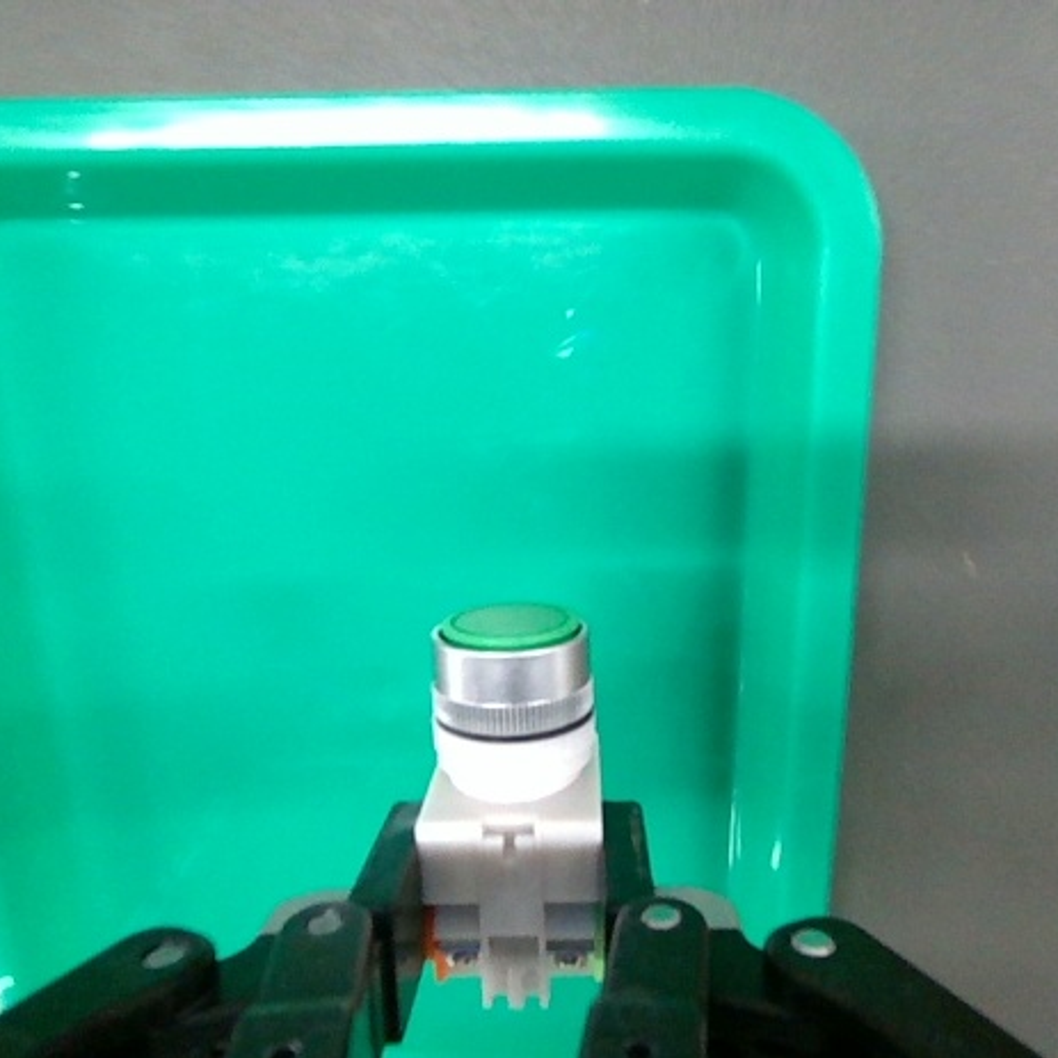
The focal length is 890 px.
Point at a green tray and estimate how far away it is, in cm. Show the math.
Position in the image: (225, 389)
Edges: (353, 98), (366, 846)
Size in pixels = sqrt((366 - 353)**2 + (846 - 98)**2) = 748 px
Physical size ~ 21.9 cm
Depth = focal length * physical size / size in pixels = 890 * 21.9 / 748 = 26.1 cm
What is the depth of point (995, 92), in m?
0.222
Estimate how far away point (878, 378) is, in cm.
24.3
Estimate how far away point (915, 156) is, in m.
0.227
